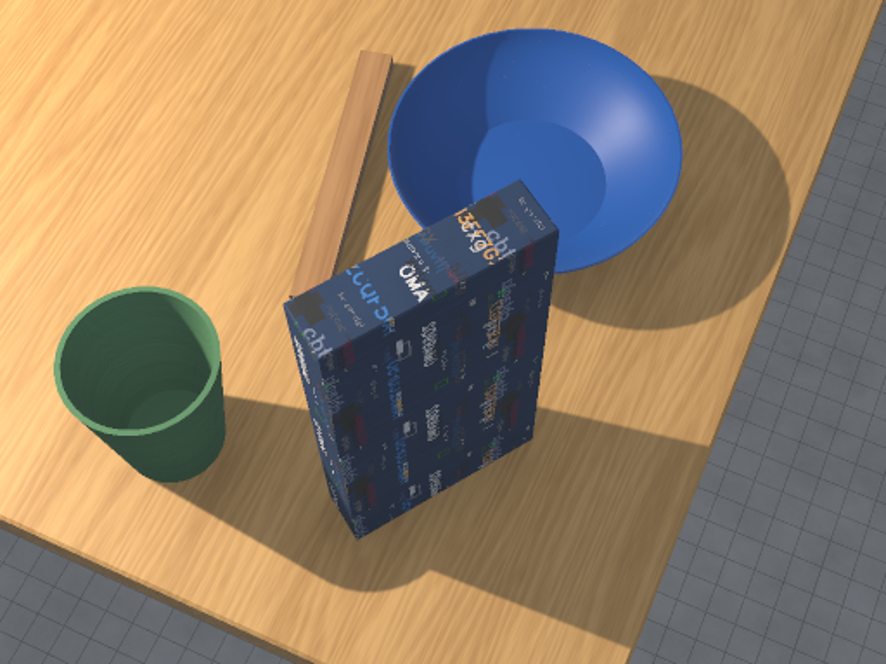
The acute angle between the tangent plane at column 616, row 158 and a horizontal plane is 34 deg.
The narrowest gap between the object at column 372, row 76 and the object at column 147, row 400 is 7 centimeters.
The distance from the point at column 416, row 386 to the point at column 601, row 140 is 28 centimeters.
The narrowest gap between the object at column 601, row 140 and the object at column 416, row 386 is 6 centimeters.
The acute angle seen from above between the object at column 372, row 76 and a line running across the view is 78 deg.
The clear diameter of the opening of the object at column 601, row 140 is 17 centimeters.
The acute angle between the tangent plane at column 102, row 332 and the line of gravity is 7 deg.
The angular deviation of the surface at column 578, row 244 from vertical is 56 deg.
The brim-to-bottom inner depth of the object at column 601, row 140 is 4 centimeters.
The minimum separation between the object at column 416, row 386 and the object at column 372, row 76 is 10 centimeters.
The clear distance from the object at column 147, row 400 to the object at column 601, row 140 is 14 centimeters.
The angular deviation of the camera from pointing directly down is 27 deg.
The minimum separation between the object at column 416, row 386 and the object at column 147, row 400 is 5 centimeters.
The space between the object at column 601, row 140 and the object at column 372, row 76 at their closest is 3 centimeters.
